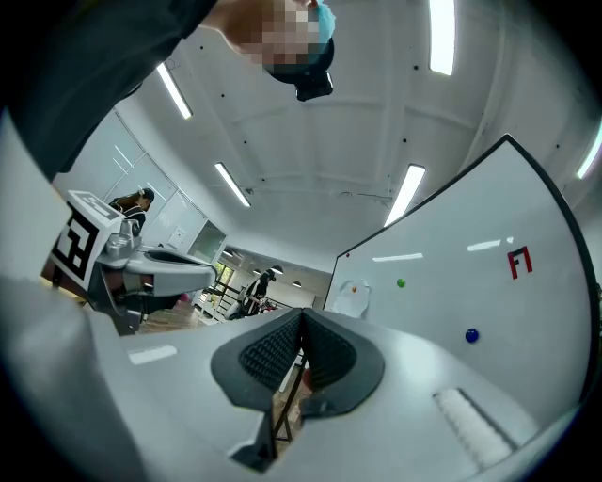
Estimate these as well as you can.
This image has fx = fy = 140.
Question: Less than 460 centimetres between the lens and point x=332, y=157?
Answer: yes

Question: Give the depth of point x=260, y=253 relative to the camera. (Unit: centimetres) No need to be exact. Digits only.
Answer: 412

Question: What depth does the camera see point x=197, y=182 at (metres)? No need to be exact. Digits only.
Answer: 3.55

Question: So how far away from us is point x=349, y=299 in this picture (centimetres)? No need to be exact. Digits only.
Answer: 71

